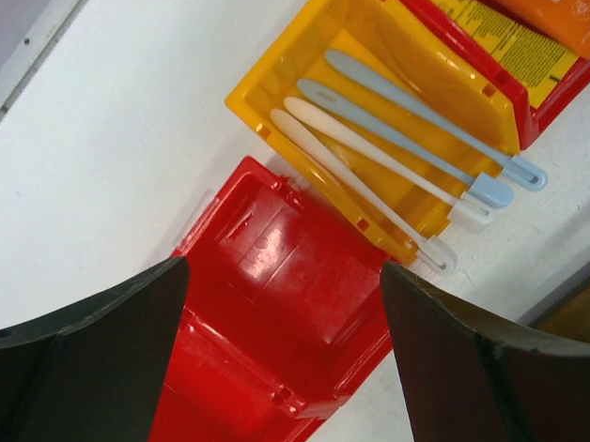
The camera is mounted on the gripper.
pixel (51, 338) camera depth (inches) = 3
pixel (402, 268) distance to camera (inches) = 5
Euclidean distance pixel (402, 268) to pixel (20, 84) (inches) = 16
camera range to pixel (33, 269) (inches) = 14
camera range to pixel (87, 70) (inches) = 13
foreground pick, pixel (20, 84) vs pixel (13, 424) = pixel (13, 424)
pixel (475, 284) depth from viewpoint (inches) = 12
